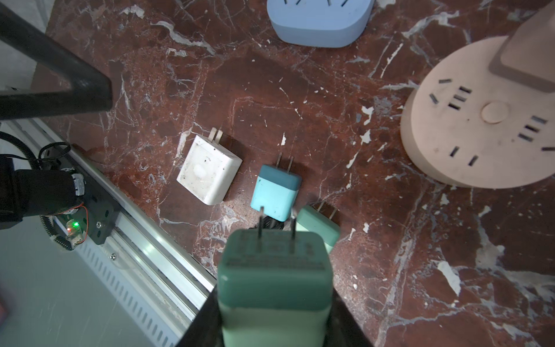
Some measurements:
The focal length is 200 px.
Q1. How distant is the green plug at (274, 280) from the pale green charger at (319, 225)? Use inches. Just the number.
A1. 4.9

Q2. From this vantage point, how far off is the table at (392, 241)? Use inches. Just the number.
A2. 7.4

Q3. Order the white charger at (209, 170) and the green plug at (274, 280) by distance to the camera: which is closest?
A3. green plug

Q4. Estimate depth: the pale green charger at (319, 225). Use inches. Just the number.
A4. 7.1

Q5. Estimate depth: the spot at (457, 183). Use inches. Just the number.
A5. 6.2

